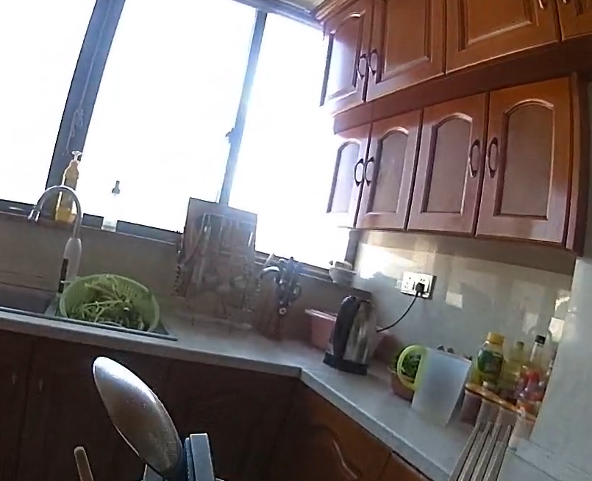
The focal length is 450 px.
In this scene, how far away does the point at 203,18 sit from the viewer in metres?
1.862

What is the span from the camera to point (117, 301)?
125.2cm

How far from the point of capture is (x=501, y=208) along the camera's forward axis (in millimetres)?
1071

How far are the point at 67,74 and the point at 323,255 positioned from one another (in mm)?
1350

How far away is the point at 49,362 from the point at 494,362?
1.201 m

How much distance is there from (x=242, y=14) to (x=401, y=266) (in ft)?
4.312

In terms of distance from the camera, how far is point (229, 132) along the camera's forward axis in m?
1.897

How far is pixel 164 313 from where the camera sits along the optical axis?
4.723 feet

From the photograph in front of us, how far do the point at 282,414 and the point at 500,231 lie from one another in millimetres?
763

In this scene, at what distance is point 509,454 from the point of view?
0.841m

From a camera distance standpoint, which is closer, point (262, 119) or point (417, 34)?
point (417, 34)

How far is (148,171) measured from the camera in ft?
5.720

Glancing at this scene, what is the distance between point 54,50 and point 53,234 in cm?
83.2

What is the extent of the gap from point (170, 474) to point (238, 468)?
1220 mm

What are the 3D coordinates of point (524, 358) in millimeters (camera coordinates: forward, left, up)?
(1137, -663, -284)

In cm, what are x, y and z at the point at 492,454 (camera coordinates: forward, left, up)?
(16.6, -8.9, -8.2)

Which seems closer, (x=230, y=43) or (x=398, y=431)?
(x=398, y=431)

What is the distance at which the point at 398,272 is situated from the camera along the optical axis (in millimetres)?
1823

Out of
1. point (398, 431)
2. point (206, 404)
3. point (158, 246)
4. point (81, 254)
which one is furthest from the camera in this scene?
point (158, 246)

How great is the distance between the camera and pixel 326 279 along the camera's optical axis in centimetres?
191.4

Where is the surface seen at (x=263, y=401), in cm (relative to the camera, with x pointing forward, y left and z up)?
(117.5, 7.9, -43.2)

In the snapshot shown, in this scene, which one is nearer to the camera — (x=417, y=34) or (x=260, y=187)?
(x=417, y=34)

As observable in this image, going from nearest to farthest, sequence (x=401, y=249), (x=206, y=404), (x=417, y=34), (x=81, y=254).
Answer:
(x=206, y=404) < (x=417, y=34) < (x=81, y=254) < (x=401, y=249)
